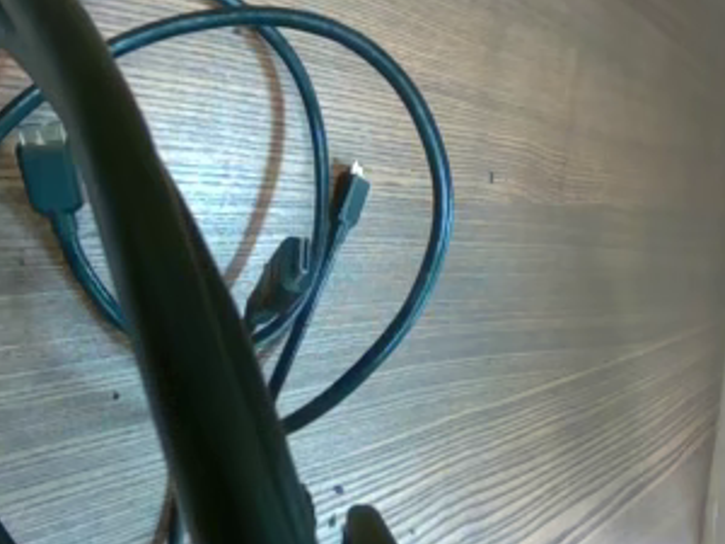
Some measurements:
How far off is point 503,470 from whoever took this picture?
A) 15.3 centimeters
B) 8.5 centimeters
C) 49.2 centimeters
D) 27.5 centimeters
C
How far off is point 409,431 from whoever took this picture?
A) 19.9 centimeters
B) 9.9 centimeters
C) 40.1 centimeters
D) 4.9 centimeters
C
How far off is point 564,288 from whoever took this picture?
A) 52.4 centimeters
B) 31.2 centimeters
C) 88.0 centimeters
A
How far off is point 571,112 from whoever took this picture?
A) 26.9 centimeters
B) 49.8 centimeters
B
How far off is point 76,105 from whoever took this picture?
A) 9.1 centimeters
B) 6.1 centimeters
B
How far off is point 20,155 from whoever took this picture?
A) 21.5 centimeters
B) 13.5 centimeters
A
